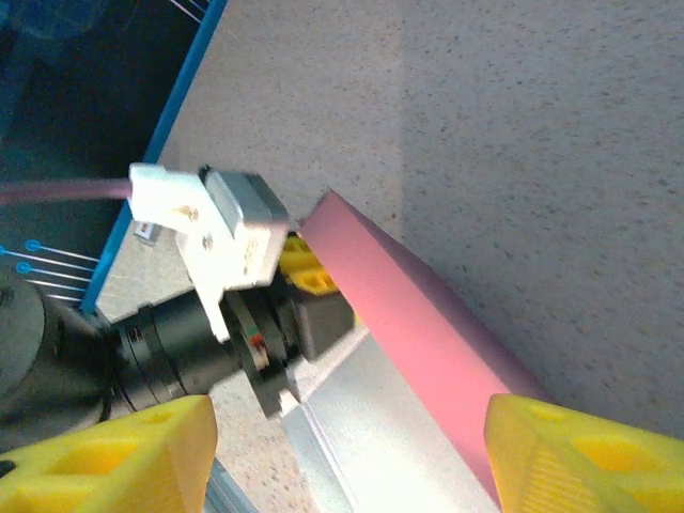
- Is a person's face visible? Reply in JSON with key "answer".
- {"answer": "no"}
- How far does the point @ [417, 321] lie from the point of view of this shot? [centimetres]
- Estimated at 16.6 centimetres.
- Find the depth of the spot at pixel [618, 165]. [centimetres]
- About 25.3 centimetres from the camera.
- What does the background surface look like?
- It is a grey surface covered in small dark speckles.
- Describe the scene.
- A black robot arm with a small silver camera mounted near its gripper reaches in from the left, next to a flat pink piece and a silvery-white surface. Yellow ridged gripper fingers poke in at the bottom corners. Behind them is a speckled grey surface, with a dark blue-edged panel at the upper left.
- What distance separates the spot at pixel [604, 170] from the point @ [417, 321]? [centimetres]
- Somewhere around 17.9 centimetres.
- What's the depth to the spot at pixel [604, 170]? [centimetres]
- It's about 25.7 centimetres away.
